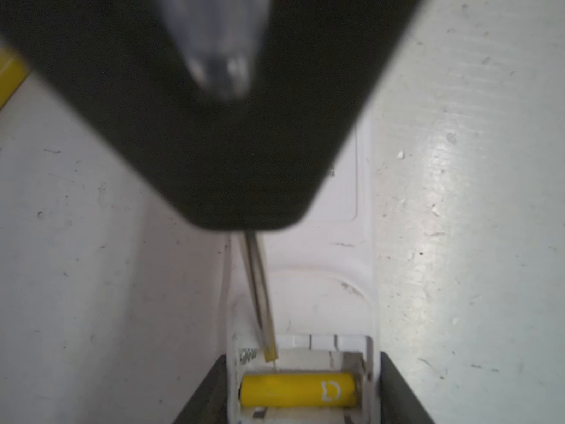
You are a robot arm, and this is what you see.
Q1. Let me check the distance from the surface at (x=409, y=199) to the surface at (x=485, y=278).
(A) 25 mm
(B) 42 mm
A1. B

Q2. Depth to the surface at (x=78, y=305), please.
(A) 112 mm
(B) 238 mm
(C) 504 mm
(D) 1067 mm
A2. A

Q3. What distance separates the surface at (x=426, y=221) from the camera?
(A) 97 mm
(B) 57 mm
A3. A

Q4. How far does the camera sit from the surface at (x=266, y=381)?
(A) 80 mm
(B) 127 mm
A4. A

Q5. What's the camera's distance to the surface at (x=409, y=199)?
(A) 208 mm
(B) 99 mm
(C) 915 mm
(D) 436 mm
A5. B

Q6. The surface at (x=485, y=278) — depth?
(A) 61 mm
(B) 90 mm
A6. B

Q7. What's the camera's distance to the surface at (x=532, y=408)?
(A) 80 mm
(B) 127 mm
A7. A

